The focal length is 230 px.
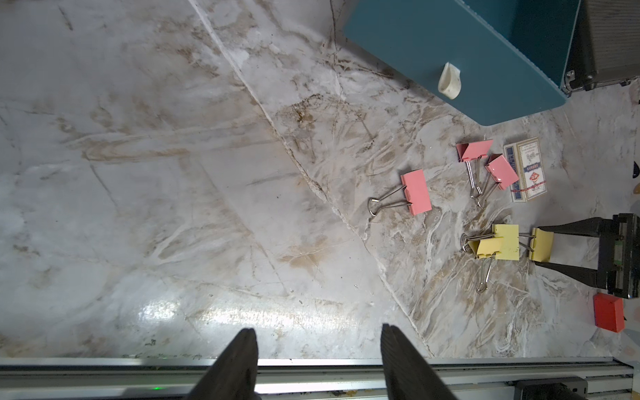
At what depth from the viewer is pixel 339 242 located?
26.7 cm

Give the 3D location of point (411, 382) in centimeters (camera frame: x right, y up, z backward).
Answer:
(2.6, -4.8, -6.3)

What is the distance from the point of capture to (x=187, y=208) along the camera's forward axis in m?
0.215

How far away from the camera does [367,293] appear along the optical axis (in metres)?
0.277

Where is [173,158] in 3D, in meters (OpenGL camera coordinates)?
(-0.133, 0.035, -0.212)

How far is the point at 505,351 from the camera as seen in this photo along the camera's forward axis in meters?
0.360

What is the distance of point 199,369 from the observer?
0.215 metres

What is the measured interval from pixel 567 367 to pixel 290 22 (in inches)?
27.29

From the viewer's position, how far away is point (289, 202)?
24.8 centimetres

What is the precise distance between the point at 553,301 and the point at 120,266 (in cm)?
63.4

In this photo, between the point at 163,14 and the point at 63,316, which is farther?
the point at 163,14

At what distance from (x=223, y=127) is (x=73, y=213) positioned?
135mm

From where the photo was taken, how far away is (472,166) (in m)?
0.345

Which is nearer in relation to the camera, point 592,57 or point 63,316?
point 63,316

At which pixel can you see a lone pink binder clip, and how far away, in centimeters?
(416, 191), 28.9 centimeters

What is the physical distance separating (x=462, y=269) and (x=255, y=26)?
386mm

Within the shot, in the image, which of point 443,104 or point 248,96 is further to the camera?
point 443,104

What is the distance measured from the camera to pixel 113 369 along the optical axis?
19.2cm
